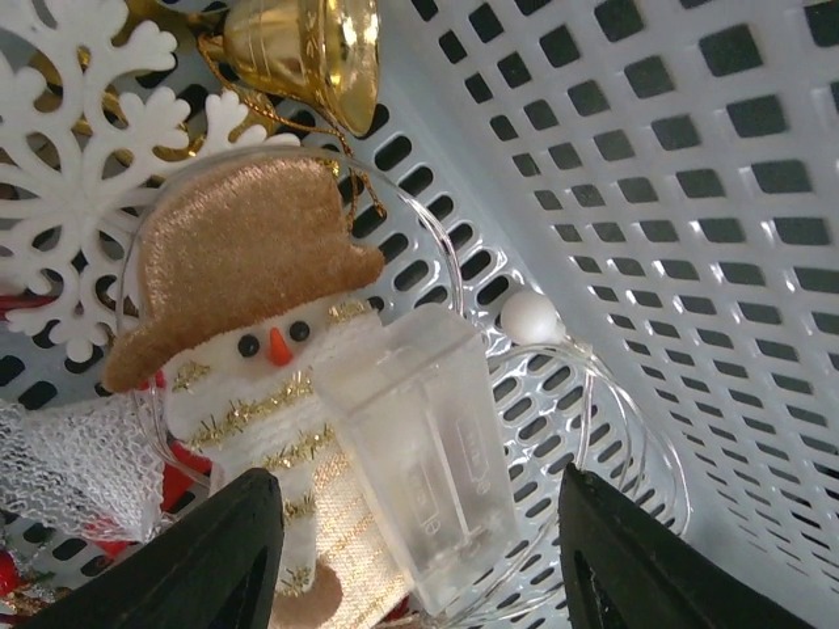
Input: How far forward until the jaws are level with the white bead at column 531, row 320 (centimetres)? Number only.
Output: 5.6
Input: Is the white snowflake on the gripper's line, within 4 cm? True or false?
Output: False
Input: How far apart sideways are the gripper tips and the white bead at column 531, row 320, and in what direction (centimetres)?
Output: right: 2.9
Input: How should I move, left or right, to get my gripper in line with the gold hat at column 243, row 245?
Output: left
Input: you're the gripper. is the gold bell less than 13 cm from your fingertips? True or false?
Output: True
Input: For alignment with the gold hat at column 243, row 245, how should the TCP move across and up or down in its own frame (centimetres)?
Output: left: 3.6, then up: 4.0
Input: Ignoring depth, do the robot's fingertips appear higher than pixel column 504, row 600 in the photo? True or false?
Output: True
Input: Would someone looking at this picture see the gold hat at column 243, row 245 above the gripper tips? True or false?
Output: True
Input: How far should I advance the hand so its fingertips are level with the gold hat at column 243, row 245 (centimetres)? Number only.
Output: 2.6
